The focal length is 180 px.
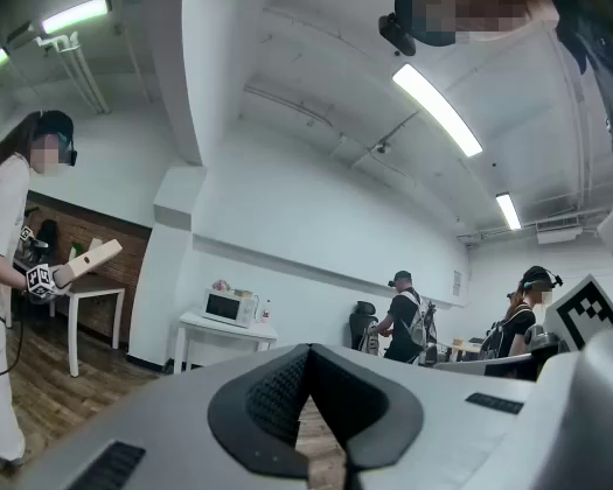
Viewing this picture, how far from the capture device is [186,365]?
139.1 centimetres

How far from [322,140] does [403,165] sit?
1.193 m

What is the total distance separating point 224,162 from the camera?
1830mm

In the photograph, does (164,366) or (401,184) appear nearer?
(164,366)

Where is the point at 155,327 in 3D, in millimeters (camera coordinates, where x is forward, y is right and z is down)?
(1263, -1450, 762)

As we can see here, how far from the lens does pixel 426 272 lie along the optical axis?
273.5 centimetres

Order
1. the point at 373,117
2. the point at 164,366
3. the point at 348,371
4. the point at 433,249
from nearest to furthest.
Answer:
the point at 348,371 < the point at 164,366 < the point at 373,117 < the point at 433,249

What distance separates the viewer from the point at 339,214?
224.2cm

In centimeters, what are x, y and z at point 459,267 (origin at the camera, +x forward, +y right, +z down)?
(325.7, 350.9, 45.9)

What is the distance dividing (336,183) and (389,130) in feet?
3.142

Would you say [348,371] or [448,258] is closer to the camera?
[348,371]

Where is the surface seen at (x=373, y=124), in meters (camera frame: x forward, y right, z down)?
(1.843, 0.794, -1.471)

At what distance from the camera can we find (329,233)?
2139mm

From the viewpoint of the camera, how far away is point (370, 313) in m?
2.189

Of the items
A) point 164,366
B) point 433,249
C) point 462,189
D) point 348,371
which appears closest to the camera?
point 348,371

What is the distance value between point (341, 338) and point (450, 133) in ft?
9.130

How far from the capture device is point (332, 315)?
83.65 inches

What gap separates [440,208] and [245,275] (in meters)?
3.430

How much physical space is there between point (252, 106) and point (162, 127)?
3.859ft

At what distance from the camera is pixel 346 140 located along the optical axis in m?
2.008

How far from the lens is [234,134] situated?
6.328 ft

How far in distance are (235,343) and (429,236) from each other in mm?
3561
